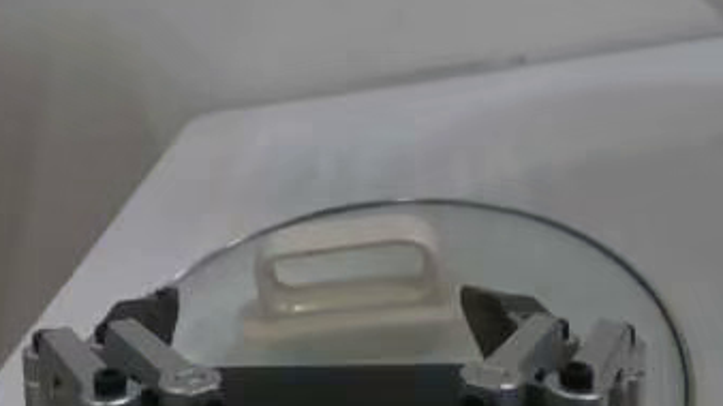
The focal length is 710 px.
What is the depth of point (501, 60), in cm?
67.5
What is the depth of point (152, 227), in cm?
52.0
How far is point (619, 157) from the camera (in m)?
0.470
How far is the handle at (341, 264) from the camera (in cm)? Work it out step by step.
Actual size: about 8.3 cm
Endpoints: (254, 272), (438, 257)
Size in the image = sqrt((438 - 254)^2 + (272 - 257)^2) = 185 px
Distance from the camera = focal length * actual size / size in the image = 710 * 8.3 / 185 = 31.9 cm
